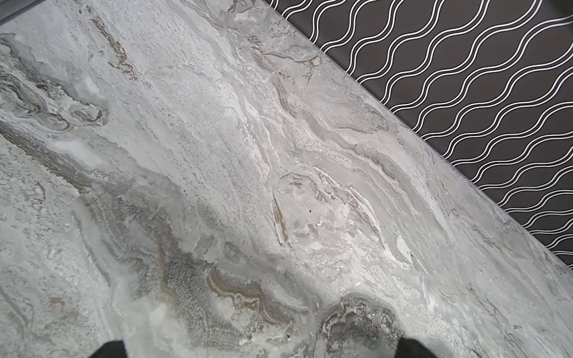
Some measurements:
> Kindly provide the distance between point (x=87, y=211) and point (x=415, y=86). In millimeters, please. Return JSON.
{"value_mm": 511}
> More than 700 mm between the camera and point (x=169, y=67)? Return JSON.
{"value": false}
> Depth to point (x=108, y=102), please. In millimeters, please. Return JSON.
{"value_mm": 254}
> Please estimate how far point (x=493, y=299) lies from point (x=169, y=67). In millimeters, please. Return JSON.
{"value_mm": 533}
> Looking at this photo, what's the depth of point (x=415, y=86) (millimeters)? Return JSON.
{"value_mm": 523}
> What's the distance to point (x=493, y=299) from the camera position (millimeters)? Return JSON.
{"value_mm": 456}
